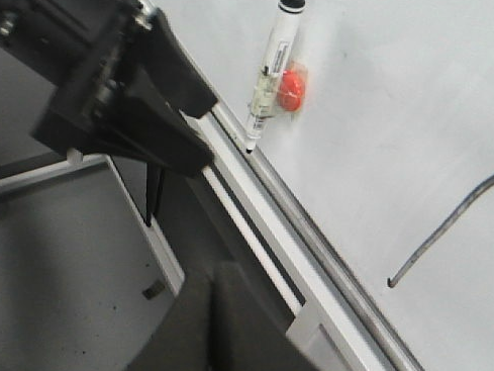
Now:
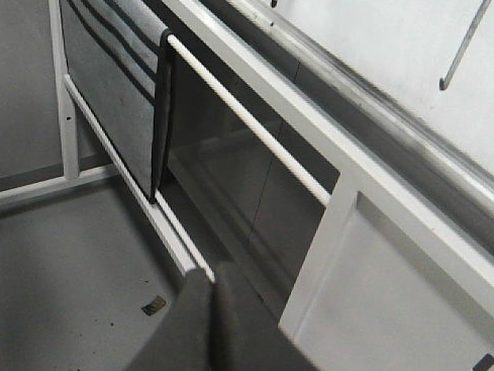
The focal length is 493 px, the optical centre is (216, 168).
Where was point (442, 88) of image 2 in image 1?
[390, 285]
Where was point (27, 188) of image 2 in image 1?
[32, 173]
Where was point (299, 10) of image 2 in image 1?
[272, 156]
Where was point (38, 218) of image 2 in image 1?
[44, 200]
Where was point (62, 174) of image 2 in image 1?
[65, 159]
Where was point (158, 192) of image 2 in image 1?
[153, 217]
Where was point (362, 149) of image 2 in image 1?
[325, 287]
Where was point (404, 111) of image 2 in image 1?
[359, 284]
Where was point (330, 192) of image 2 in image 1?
[301, 306]
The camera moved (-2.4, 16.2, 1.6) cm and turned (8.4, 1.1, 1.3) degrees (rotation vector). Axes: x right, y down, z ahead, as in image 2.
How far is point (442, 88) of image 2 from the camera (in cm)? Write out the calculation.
Same point in image 1: (390, 285)
Lens distortion: small
Without the rotation = (390, 285) rotated by (-8.4, -1.1, -1.3) degrees = (391, 359)
Disparity in y = 359 − 88 = 271 px
Pixels from centre = 359 − 168 = 191 px
Depth = (focal length × move down − pixels from centre × move ahead) / disparity = (493 × 16.2 − 191 × 1.6) / 271 = (7986.6 − 305.6) / 271 = 7681 / 271 = 28.3 cm
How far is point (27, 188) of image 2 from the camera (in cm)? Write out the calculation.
Same point in image 1: (32, 173)
Lens distortion: small
Without the rotation = (32, 173) rotated by (-8.4, -1.1, -1.3) degrees = (20, 251)
Disparity in y = 251 − 188 = 63 px
Pixels from centre = 251 − 168 = 83 px
Depth = (focal length × move down − pixels from centre × move ahead) / disparity = (493 × 16.2 − 83 × 1.6) / 63 = (7986.6 − 132.8) / 63 = 7853.8 / 63 = 124.7 cm
